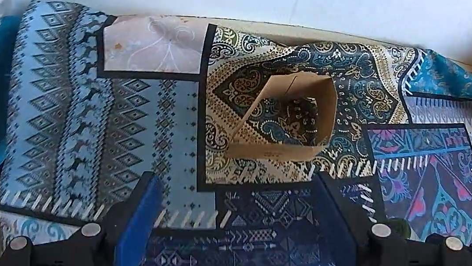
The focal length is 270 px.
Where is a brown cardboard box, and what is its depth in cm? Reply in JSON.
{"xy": [300, 85], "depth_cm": 23.3}
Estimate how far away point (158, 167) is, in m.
0.206
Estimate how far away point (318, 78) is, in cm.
22.6
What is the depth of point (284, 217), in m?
0.199
